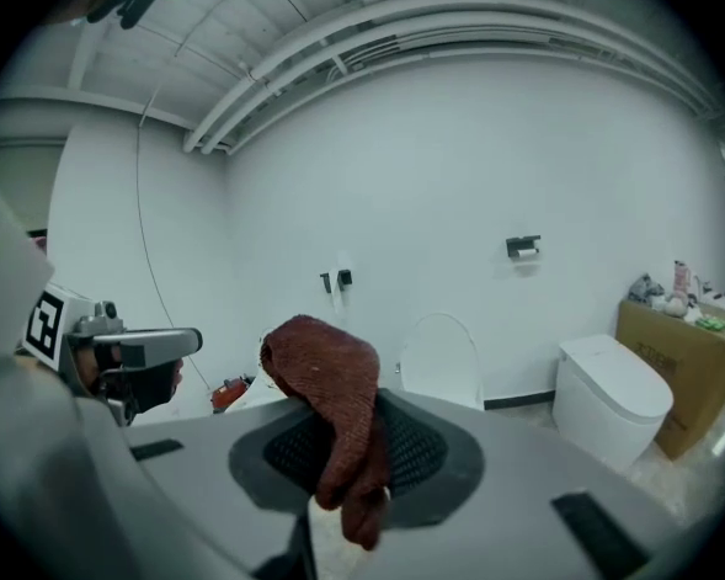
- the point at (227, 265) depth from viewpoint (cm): 149
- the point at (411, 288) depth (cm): 110
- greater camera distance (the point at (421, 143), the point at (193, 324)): point at (193, 324)
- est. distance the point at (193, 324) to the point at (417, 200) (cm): 183
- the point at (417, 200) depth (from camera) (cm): 101
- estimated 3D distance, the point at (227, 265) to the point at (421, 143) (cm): 182
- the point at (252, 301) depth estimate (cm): 160
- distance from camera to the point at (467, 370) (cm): 71
